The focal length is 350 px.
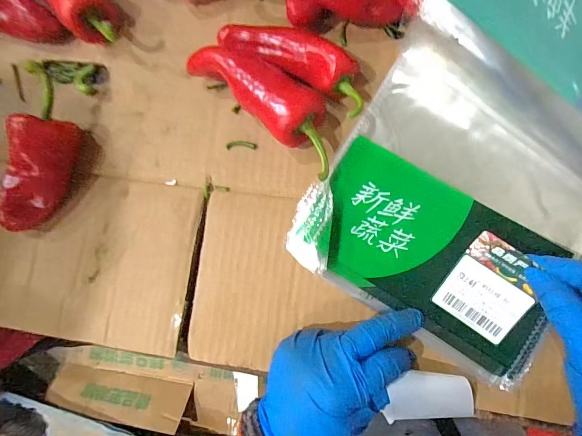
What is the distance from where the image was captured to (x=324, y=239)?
0.911ft

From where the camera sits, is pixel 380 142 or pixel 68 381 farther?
pixel 68 381

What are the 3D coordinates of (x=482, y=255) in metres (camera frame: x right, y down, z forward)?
(0.143, 0.028, 0.253)

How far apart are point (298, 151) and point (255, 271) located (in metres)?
0.110

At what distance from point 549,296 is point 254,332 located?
0.223 meters

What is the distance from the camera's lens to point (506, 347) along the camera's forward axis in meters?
0.253

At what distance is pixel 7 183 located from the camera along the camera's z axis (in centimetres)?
31.6

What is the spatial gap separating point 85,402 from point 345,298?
123.8cm

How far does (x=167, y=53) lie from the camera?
338mm

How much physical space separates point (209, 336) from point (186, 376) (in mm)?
975

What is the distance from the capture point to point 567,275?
0.218 meters

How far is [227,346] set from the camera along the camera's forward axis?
0.306m

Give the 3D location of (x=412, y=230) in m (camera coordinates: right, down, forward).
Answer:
(0.099, 0.010, 0.279)

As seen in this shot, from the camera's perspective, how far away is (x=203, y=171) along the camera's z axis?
321 millimetres

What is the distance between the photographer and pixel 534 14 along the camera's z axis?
8.32 inches

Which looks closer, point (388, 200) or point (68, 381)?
point (388, 200)

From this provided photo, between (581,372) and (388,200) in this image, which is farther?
(388,200)

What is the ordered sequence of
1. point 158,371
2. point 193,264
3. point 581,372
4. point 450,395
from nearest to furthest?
1. point 581,372
2. point 450,395
3. point 193,264
4. point 158,371

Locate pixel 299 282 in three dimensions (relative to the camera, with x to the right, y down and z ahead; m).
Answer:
(0.008, 0.054, 0.297)

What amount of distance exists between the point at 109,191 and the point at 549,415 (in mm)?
412

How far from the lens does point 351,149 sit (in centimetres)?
29.1

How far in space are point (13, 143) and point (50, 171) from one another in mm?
32

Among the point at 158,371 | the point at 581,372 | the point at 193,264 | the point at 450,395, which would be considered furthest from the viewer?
the point at 158,371
